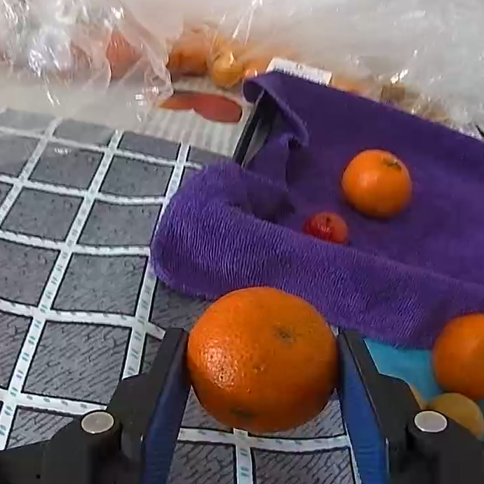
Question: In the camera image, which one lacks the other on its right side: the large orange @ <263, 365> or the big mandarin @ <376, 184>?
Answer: the big mandarin

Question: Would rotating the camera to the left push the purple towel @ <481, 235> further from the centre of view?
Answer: yes

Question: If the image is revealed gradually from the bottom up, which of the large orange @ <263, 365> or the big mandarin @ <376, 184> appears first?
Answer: the large orange

